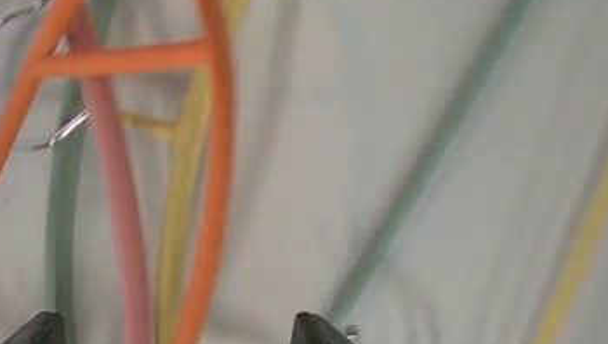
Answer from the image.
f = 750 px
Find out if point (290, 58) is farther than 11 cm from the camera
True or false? True.
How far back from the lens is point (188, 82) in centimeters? 23.2
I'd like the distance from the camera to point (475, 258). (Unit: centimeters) 21.8
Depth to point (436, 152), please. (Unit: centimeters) 21.7
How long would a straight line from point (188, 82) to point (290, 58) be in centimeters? 3.3
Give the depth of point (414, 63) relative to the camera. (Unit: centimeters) 21.6
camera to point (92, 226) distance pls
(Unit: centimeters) 24.8
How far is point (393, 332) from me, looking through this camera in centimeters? 22.6
